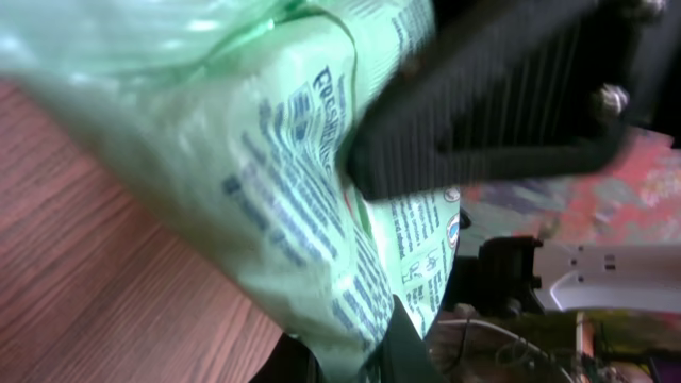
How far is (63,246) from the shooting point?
0.219m

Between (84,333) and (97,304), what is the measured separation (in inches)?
0.71

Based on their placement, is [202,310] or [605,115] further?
[202,310]

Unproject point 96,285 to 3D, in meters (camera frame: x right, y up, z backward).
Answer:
(-0.164, -0.062, -0.228)

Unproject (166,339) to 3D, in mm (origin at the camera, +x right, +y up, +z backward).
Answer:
(-130, -109, -254)

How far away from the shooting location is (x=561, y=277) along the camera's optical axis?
1.135 ft

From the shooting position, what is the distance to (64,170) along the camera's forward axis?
22.4cm

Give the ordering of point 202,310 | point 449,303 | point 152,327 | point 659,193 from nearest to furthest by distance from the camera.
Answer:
point 152,327, point 202,310, point 449,303, point 659,193

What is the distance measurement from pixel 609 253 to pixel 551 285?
0.200 ft

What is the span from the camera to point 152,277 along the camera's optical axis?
0.253 m

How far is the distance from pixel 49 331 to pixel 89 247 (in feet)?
0.174

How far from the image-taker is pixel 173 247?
26.7 centimetres

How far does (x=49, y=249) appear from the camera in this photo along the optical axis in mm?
214

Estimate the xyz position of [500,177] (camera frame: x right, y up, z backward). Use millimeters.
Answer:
(36, 4, -78)

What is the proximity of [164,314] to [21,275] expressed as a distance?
0.089 m

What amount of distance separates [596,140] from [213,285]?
277 mm

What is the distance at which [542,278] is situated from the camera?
356 millimetres

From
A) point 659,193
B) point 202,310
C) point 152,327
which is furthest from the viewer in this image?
point 659,193

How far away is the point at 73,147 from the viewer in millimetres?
230

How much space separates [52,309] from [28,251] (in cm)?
3.8

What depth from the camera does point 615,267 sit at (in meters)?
0.325

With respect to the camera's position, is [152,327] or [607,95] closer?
[607,95]

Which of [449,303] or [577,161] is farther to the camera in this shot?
[449,303]
